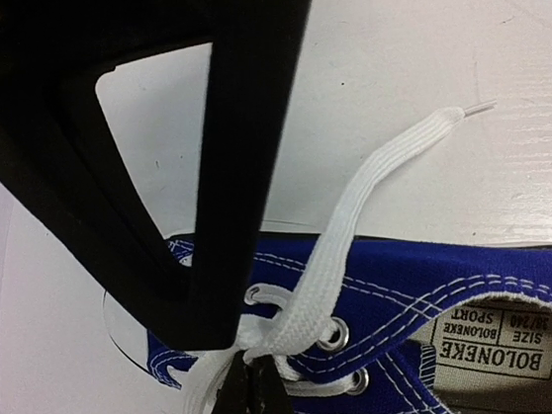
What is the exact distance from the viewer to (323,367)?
83mm

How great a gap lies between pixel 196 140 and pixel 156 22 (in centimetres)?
18.4

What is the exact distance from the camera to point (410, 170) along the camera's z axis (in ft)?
0.478

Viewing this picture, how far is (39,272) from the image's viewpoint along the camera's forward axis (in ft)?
0.987

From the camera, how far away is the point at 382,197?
150 millimetres

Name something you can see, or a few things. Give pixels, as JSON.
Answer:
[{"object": "white lace", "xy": [344, 226]}]

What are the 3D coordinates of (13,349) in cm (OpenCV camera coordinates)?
(-33.5, 19.1, 31.7)

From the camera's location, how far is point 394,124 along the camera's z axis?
0.153 m

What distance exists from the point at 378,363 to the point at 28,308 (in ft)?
1.287

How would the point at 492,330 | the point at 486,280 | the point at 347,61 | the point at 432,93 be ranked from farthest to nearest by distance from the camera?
the point at 347,61
the point at 432,93
the point at 492,330
the point at 486,280

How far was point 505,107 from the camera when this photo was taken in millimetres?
127

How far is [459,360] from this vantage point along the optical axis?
0.343 feet

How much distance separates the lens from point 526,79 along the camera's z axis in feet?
0.403

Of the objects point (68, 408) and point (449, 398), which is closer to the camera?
point (449, 398)

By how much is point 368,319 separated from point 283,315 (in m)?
0.025

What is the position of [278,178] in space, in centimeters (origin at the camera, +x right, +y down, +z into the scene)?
(0.1, -1.5, 17.9)

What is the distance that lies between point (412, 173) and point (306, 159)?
55 mm

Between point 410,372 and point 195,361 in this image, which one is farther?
point 195,361
